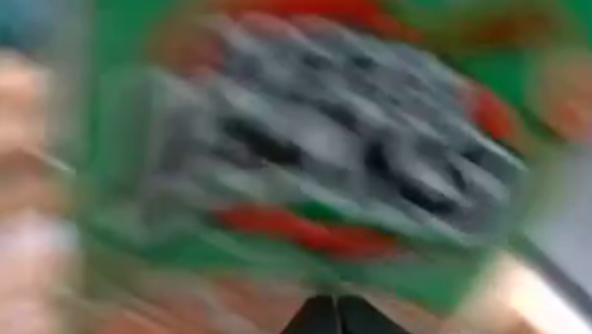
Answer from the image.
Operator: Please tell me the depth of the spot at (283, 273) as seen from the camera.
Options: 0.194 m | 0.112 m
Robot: 0.112 m
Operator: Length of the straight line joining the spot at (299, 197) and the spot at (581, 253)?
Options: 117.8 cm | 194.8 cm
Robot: 194.8 cm
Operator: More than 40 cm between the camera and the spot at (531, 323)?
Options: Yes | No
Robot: No
